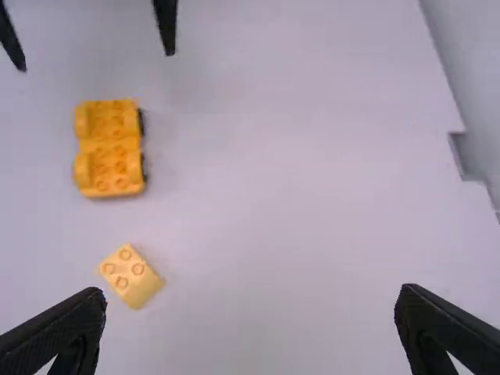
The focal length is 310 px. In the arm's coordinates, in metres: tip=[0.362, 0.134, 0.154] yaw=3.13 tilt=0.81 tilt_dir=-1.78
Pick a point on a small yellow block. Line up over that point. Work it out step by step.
Small yellow block: at (126, 269)
Spot straight below the gripper: (211, 299)
Error right in the image: about -0.072 m
Error up in the image: about 0.023 m
Image right, in the arm's axes = (cos(yaw), sin(yaw)) = (cos(3.13), sin(3.13)) = (-1.000, 0.012)
Image up, in the arm's axes = (-sin(yaw), cos(yaw)) = (-0.012, -1.000)
Move = error right * image right + error up * image up = -0.072 * (-1.000, 0.012) + 0.023 * (-0.012, -1.000) = (0.072, -0.024) m
Target = tip + move = (0.362, 0.134) + (0.072, -0.024) = (0.434, 0.110) m
Length of the move = sqrt(0.072^2 + (-0.024)^2) = 0.076 m
Lined up before moving (within 0.02 m)? 0.076 >= 0.02, so no
